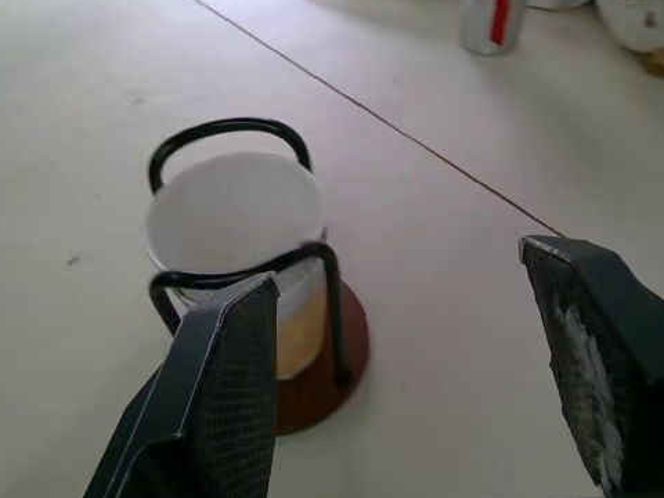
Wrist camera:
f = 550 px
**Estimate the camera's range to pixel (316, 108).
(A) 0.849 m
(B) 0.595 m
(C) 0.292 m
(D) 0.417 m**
(D) 0.417 m

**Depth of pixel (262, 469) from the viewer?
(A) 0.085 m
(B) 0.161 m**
(A) 0.085 m

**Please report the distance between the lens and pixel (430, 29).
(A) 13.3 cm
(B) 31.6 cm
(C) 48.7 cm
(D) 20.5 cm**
(C) 48.7 cm

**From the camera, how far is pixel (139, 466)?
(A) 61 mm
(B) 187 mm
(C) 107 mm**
(A) 61 mm

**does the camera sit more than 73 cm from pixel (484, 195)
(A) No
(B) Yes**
(A) No

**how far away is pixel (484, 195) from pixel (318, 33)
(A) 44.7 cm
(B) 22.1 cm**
(B) 22.1 cm

